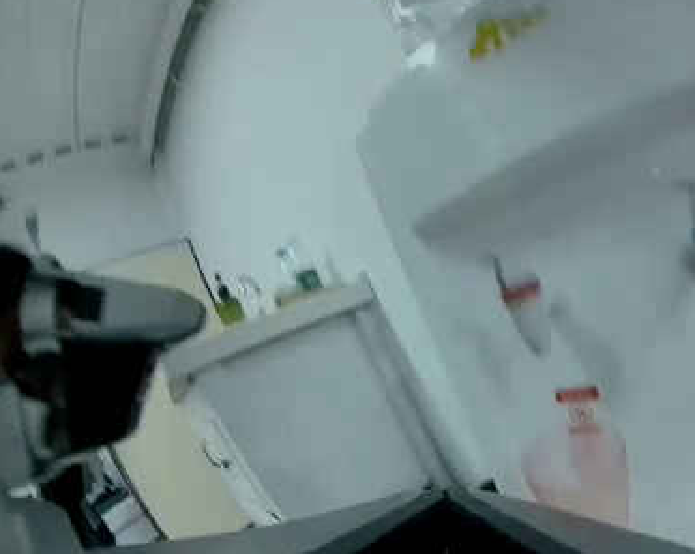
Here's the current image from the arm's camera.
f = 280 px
Which is the more distant of the point at (x=317, y=489) and the spot near (x=521, y=296)? point at (x=317, y=489)
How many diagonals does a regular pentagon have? Five
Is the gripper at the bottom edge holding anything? Nothing that can be seen
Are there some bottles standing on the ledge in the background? Yes, there are
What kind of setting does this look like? It looks like an indoor room with pale walls and a ledge with bottles on it.
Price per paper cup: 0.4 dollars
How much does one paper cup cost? 0.4 dollars
